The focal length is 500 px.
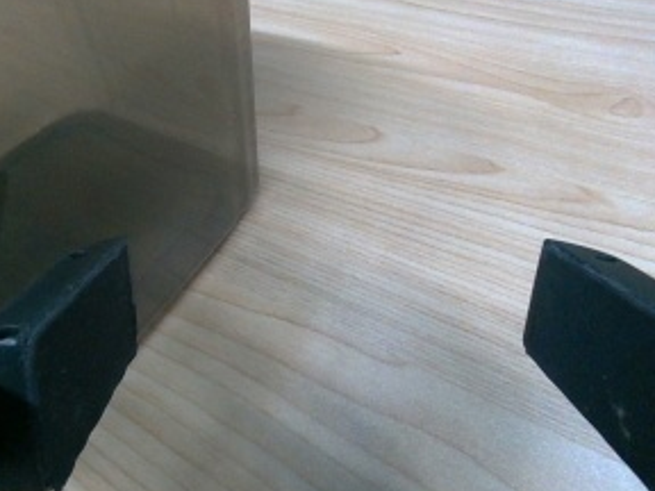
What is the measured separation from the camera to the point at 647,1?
0.274 m

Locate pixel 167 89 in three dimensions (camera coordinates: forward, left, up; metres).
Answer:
(0.126, 0.042, 0.041)

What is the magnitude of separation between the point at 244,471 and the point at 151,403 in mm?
36

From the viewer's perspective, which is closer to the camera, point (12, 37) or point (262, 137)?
point (12, 37)

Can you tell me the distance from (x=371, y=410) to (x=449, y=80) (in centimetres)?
16.3

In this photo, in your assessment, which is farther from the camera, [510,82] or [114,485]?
[510,82]

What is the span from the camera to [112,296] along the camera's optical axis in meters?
0.084

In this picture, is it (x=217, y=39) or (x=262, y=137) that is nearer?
(x=217, y=39)

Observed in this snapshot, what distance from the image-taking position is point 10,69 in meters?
0.079

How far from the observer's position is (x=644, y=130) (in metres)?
0.213

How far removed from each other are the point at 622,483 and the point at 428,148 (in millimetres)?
132

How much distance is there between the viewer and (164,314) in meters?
0.164

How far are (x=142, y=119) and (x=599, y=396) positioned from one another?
0.104 metres

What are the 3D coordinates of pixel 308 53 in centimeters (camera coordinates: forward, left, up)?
(25.8, 1.1, 10.1)

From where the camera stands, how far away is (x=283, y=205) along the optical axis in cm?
19.3

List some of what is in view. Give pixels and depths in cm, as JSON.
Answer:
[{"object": "wall", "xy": [28, 107], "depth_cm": 7.9}]

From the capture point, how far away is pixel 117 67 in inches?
4.08

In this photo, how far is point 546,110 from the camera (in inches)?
8.76
